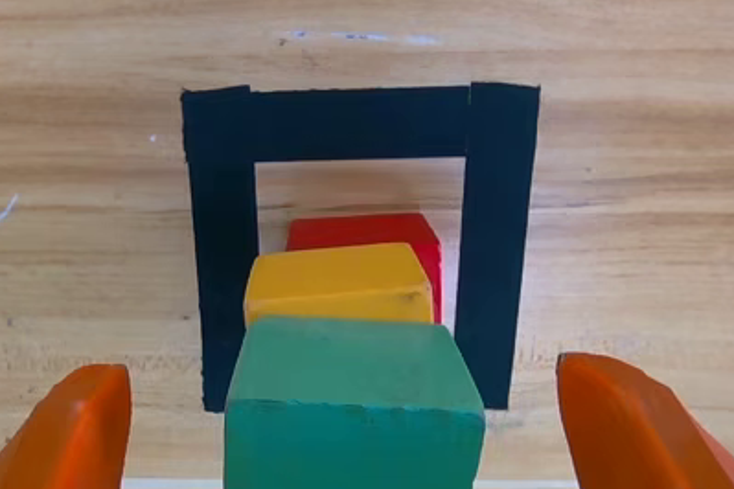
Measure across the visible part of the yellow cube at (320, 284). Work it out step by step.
True span ≈ 4.0 cm
Endpoints: (246, 286), (428, 282)
Span in pixels = √((428 - 246)² + (286 - 282)²) = 182 px
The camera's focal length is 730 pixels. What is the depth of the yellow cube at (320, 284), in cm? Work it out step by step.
Distance from the camera = focal length · true span / span in pixels = 730 · 4.0 / 182 = 16.0 cm
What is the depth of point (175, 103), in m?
0.211
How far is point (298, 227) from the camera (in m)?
0.219
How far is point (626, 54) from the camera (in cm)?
20.0
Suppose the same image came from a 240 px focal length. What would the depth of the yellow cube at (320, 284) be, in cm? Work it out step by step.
Distance from the camera = focal length · true span / span in pixels = 240 · 4.0 / 182 = 5.3 cm
